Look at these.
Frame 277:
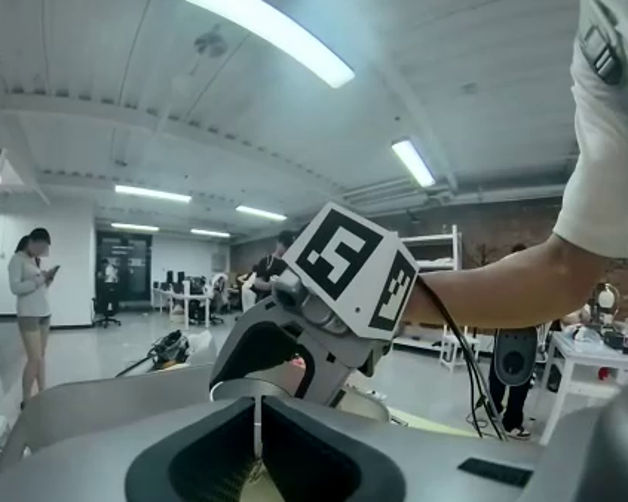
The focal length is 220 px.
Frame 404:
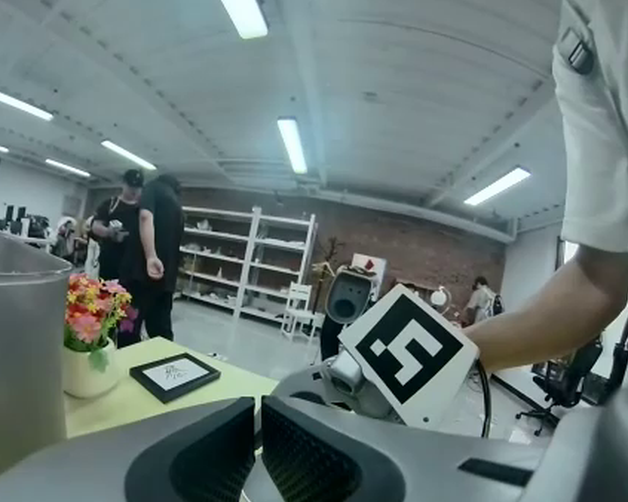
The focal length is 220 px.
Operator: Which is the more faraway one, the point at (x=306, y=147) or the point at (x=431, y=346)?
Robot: When the point at (x=306, y=147) and the point at (x=431, y=346) are compared by camera distance, the farther is the point at (x=306, y=147).
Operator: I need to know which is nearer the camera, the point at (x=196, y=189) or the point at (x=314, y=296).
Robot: In the comparison between the point at (x=196, y=189) and the point at (x=314, y=296), the closer to the camera is the point at (x=314, y=296).
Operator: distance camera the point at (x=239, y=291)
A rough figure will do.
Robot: The point at (x=239, y=291) has a depth from the camera of 3.8 metres.
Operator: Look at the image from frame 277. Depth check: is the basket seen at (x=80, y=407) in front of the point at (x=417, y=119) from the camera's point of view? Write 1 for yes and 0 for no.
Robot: 1
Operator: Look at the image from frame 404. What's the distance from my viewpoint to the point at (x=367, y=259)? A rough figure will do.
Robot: From where the picture was taken, the point at (x=367, y=259) is about 3.9 metres away.
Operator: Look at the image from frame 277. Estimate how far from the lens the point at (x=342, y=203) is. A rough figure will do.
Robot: Seen from the camera, the point at (x=342, y=203) lies at a depth of 4.6 metres.
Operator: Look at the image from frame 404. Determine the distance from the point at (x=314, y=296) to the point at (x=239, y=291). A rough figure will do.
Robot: The direct distance between the point at (x=314, y=296) and the point at (x=239, y=291) works out to 1.3 metres.
